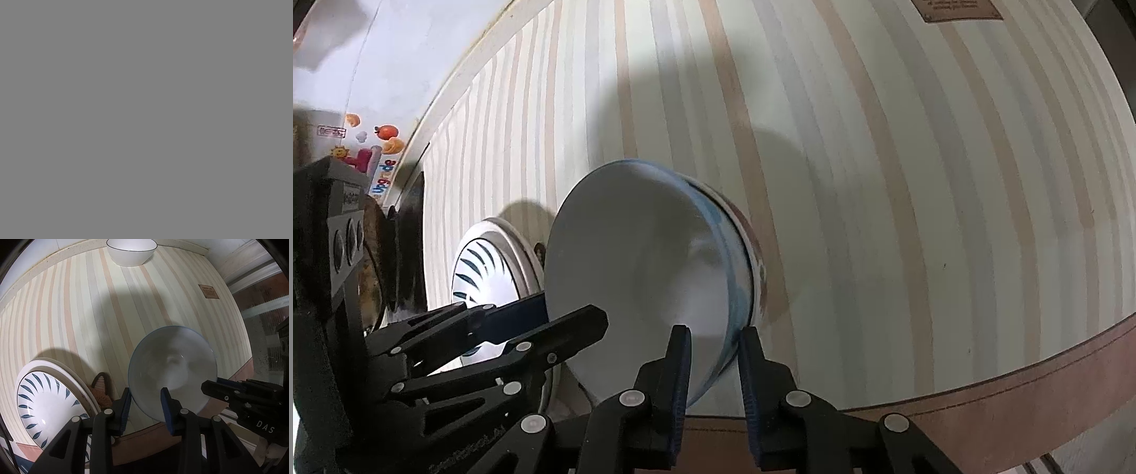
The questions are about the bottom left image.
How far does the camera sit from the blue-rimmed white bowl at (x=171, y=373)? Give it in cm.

16.3 centimetres

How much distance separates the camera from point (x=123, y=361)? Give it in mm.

180 millimetres

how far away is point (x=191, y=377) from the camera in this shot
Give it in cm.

15.7 centimetres

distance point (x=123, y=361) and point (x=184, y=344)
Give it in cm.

9.8 centimetres

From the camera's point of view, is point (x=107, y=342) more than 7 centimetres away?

yes

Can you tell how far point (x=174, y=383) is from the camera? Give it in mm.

163 millimetres

